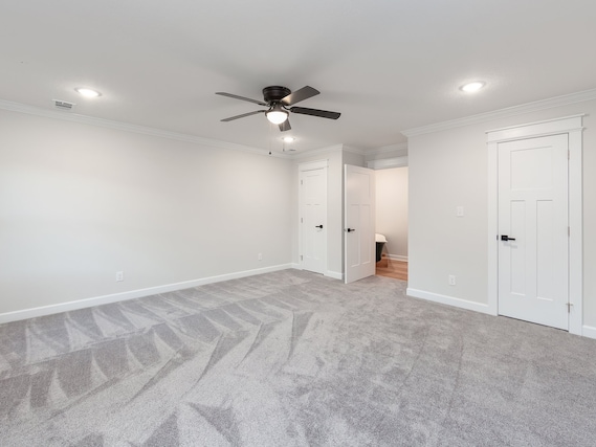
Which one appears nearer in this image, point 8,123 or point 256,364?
point 256,364

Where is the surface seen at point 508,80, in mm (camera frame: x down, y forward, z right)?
(-1277, 2525, 1876)

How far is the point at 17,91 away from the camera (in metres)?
2.83

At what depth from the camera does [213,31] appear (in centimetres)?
187

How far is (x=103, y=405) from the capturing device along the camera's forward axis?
182cm

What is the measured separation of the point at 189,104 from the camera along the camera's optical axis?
3138 millimetres

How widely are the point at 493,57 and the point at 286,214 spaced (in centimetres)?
431

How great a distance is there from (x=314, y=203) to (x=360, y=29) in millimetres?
3857

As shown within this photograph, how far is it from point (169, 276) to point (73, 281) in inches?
45.4

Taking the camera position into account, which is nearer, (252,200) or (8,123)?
(8,123)

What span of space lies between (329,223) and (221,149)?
2.33 meters

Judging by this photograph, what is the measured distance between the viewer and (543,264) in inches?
120

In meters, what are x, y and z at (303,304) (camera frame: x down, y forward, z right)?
(1.07, 3.78, 0.07)

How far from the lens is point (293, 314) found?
3400 millimetres

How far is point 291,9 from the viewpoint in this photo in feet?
5.47

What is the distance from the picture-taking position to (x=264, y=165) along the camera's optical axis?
5.55 meters

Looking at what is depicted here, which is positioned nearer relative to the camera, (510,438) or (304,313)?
(510,438)

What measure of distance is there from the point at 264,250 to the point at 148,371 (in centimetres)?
347

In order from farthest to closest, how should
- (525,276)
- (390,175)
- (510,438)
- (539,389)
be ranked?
(390,175)
(525,276)
(539,389)
(510,438)

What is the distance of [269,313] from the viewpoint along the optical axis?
344 cm

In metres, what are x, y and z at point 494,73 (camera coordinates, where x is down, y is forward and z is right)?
(-1.27, 2.41, 1.68)

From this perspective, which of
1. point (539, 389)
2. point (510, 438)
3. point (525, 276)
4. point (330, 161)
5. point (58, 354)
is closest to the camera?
point (510, 438)

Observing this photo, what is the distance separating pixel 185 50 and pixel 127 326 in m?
2.77
